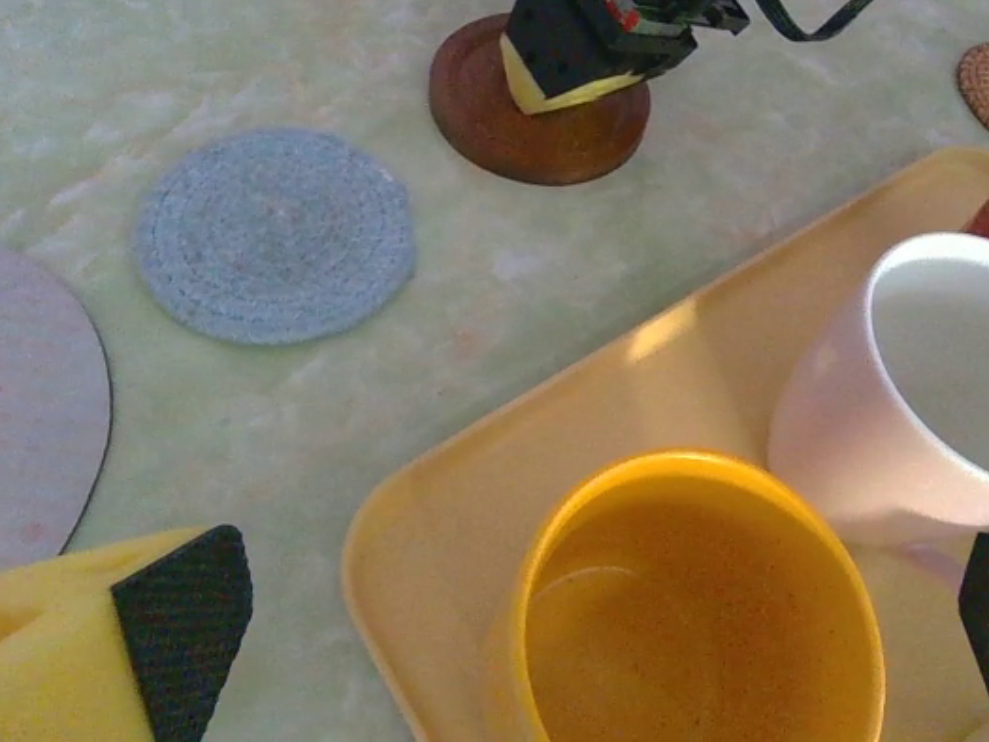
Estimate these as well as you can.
The gripper lines up with the brown coaster located at column 481, row 121 by moving to the left.
The brown coaster located at column 481, row 121, as compared with the yellow cup located at column 697, row 620, is found further to the left in the image.
The side of the image the yellow cup located at column 697, row 620 must move toward to reach the grey coaster located at column 274, row 230 is the left.
